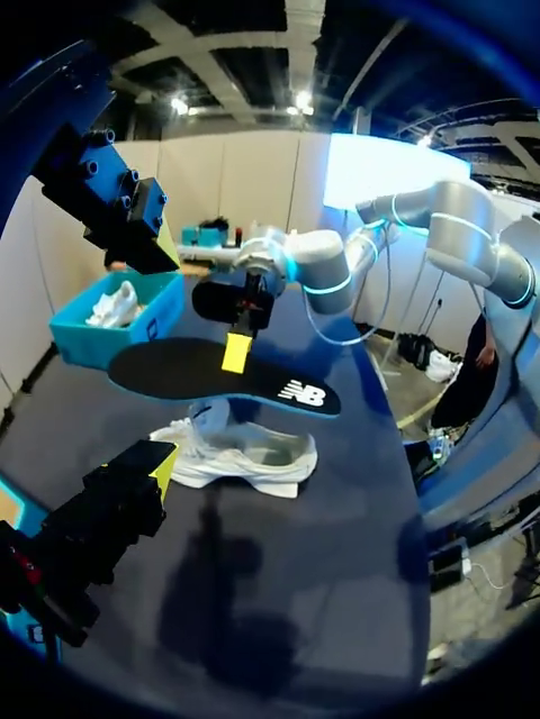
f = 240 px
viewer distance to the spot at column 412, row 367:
7 feet
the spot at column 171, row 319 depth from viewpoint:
2 feet
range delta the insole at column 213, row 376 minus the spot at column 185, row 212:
-6 feet
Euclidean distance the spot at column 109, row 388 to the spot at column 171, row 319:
1 foot
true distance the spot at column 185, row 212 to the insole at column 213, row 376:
8 feet
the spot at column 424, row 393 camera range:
6 feet
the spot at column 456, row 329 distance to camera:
7 feet
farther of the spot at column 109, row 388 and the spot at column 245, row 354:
The spot at column 109, row 388
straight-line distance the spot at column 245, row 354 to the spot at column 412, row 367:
8 feet
